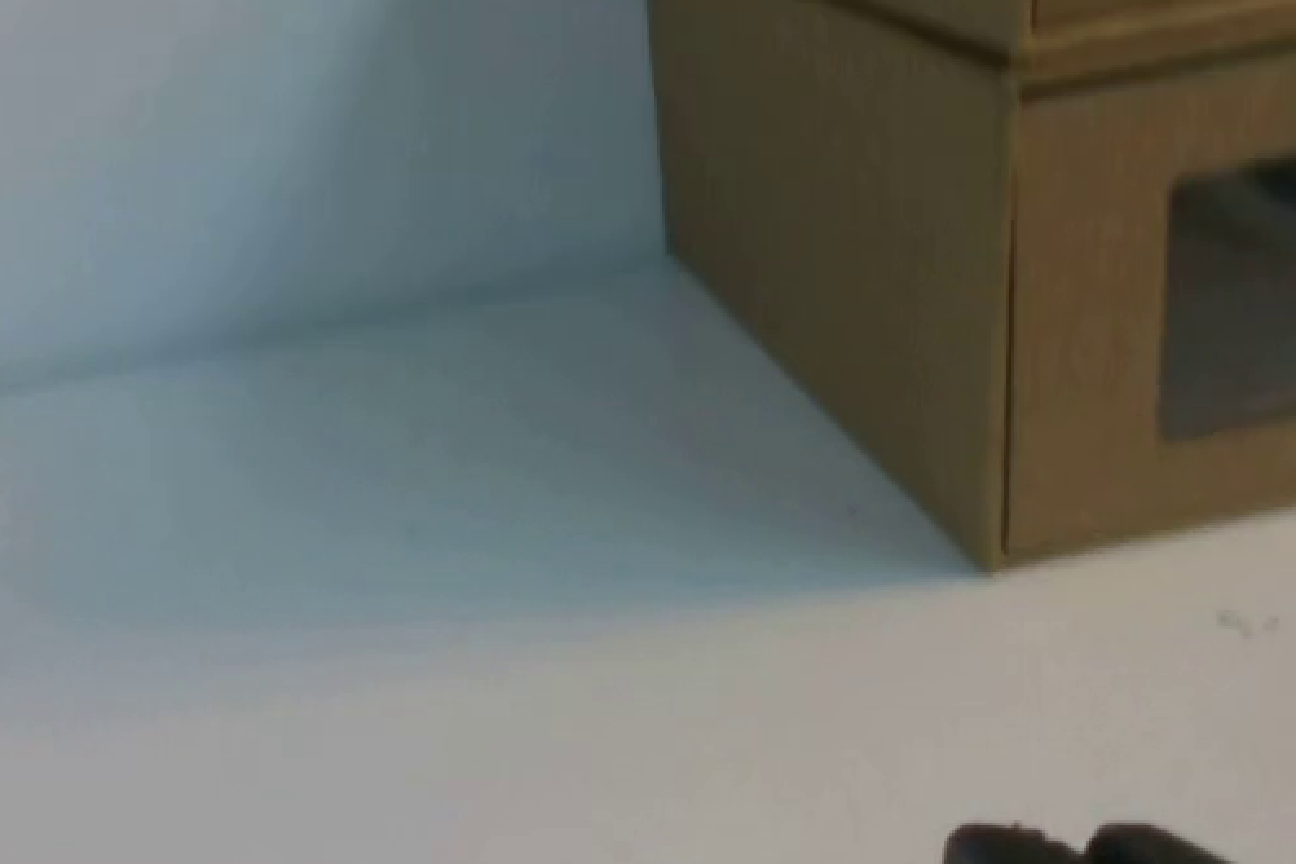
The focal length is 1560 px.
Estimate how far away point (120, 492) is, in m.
0.560
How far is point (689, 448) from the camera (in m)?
0.526
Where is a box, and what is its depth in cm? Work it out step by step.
Position in the image: (1023, 270)
Opposite edges: (973, 55), (973, 554)
Size in the image = 554 - 55 = 499 px
Physical size ≈ 13.0 cm
Depth = focal length · physical size / size in the image = 1560 · 13.0 / 499 = 40.6 cm
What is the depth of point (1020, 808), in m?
0.353
